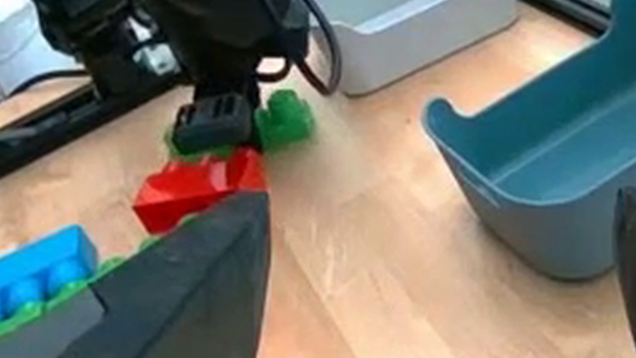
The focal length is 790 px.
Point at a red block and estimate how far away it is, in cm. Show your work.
Location: (187, 187)
Opposite edges: (137, 210), (259, 158)
Apparent size = sqrt((259 - 137)^2 + (210 - 158)^2) = 133 px
Physical size: about 9.9 cm
Depth = focal length * physical size / apparent size = 790 * 9.9 / 133 = 58.8 cm
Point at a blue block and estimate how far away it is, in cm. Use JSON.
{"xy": [25, 276], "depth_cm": 56.5}
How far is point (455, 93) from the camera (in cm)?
64.4
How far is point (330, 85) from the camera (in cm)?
68.2
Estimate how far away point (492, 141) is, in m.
0.530
